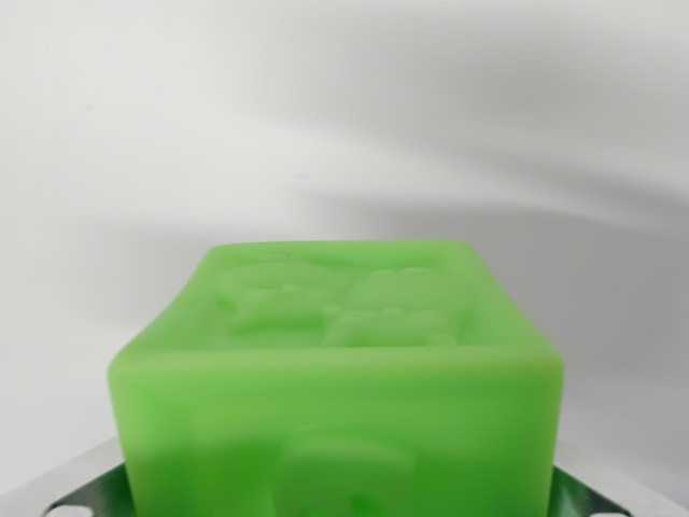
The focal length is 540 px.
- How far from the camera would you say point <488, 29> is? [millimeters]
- 167 mm
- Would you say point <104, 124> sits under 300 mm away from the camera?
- yes
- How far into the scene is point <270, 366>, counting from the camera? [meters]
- 0.073 m
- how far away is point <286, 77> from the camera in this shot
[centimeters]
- 17.1 cm
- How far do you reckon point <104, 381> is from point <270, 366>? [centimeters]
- 15.6 cm
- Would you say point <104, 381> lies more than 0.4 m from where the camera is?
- no
